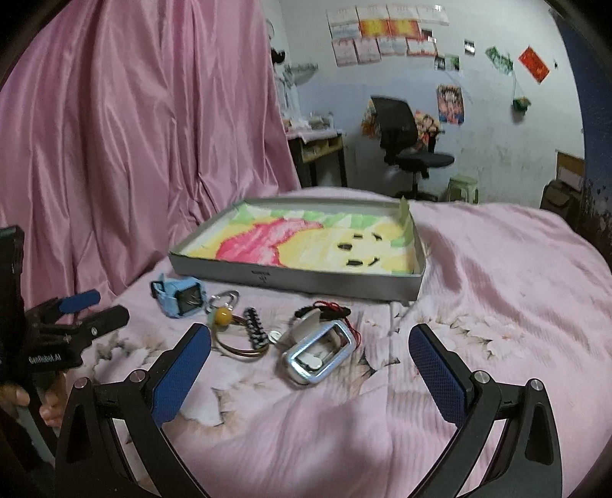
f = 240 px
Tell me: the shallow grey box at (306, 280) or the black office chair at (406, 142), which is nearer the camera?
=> the shallow grey box
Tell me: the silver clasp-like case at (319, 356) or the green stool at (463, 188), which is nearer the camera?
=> the silver clasp-like case
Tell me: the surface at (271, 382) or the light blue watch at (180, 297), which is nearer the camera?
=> the surface at (271, 382)
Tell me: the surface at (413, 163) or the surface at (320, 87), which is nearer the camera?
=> the surface at (413, 163)
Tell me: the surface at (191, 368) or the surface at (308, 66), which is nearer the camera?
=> the surface at (191, 368)
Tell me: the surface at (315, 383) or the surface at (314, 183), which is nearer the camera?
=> the surface at (315, 383)
